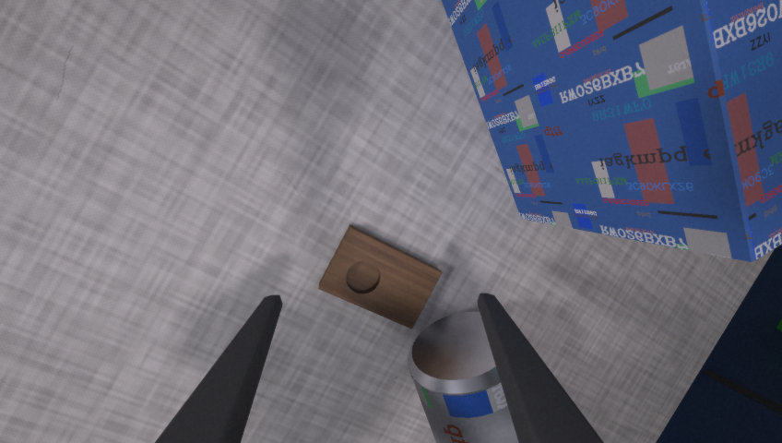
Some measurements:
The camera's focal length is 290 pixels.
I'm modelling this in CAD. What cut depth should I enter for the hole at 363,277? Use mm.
6 millimetres
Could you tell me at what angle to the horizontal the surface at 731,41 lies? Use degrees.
0 degrees
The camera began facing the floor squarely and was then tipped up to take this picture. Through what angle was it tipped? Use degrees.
13 degrees
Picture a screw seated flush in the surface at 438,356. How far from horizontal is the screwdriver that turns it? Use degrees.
0 degrees
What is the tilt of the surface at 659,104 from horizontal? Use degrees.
90 degrees
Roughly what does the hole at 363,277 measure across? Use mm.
21 millimetres
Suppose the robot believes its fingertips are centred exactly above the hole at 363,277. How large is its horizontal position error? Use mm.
5 millimetres
